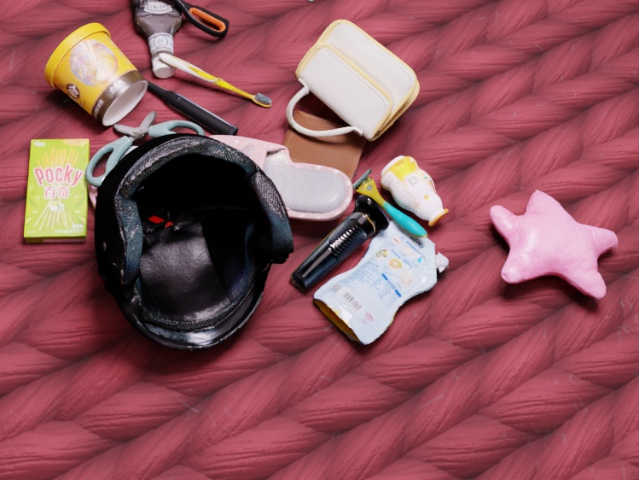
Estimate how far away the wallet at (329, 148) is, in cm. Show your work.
Edges: (285, 132), (361, 156)
Real size ≈ 12.1 cm
Size in pixels = √((361 − 285)² + (156 − 132)²) = 80 px
Focal length ≈ 780 px
Distance = focal length × real size / size in pixels = 780 × 12.1 / 80 = 118.0 cm
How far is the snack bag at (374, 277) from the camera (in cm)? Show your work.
Edges: (334, 325), (428, 238)
Real size ≈ 18.0 cm
Size in pixels = √((428 − 334)² + (325 − 238)²) = 128 px
Distance = focal length × real size / size in pixels = 780 × 18.0 / 128 = 109.7 cm
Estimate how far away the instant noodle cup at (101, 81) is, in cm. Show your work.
Edges: (62, 41), (131, 110)
Real size ≈ 14.7 cm
Size in pixels = √((131 − 62)² + (110 − 41)²) = 98 px
Distance = focal length × real size / size in pixels = 780 × 14.7 / 98 = 117.0 cm
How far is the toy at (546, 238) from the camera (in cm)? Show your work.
Edges: (499, 233), (615, 234)
Real size ≈ 17.0 cm
Size in pixels = √((615 − 499)² + (234 − 233)²) = 116 px
Distance = focal length × real size / size in pixels = 780 × 17.0 / 116 = 114.3 cm
